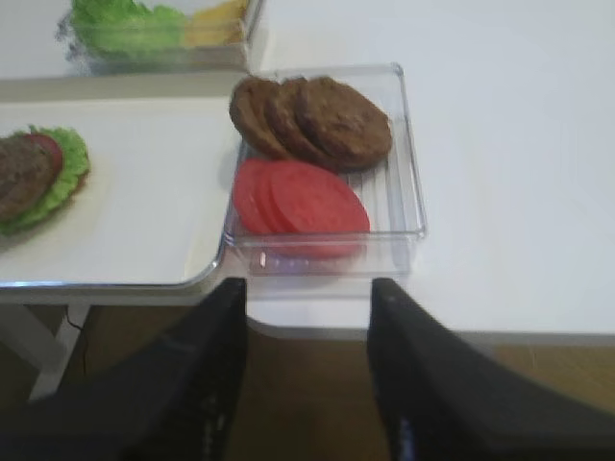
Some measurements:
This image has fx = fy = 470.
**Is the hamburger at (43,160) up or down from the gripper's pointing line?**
In the gripper's own frame, pointing straight at the hamburger at (43,160) requires the gripper to move down.

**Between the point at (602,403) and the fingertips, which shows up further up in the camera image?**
In the camera image, the fingertips appear further up.

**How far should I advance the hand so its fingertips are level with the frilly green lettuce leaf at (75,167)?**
29.0 cm or so.

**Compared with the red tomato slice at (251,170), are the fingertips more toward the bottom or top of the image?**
The fingertips are closer to the bottom edge than the red tomato slice at (251,170).

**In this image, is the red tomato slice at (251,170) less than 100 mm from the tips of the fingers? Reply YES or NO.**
NO.

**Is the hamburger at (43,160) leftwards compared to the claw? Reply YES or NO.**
YES.

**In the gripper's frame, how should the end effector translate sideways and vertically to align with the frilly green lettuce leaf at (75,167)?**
It's 20.0 cm to the left and 4.3 cm down in the gripper's frame.

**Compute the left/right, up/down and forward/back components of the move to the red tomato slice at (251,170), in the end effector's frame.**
The fingertips will meet the red tomato slice at (251,170) after a gripper-frame move of 4.1 cm to the left, 2.7 cm down and 22.6 cm forward.

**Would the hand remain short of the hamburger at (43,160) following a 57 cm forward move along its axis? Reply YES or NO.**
NO.

